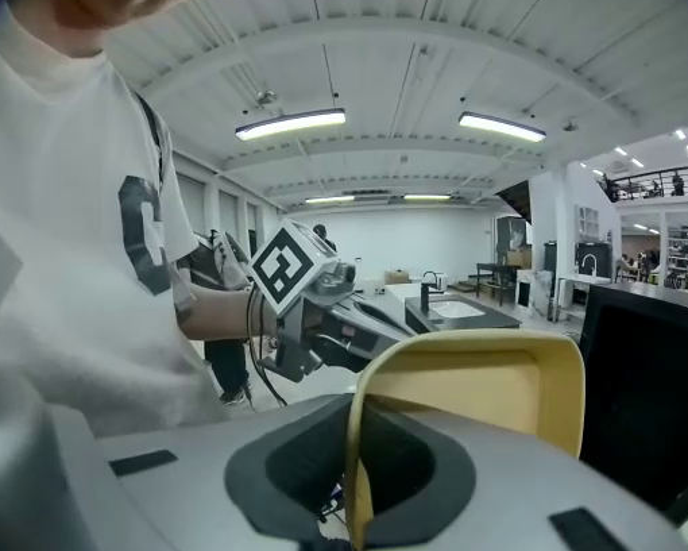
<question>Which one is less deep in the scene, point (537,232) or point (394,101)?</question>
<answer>point (394,101)</answer>
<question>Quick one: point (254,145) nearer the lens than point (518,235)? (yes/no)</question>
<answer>yes</answer>
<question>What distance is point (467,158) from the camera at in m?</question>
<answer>3.16</answer>
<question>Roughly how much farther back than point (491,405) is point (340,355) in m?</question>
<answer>0.08</answer>
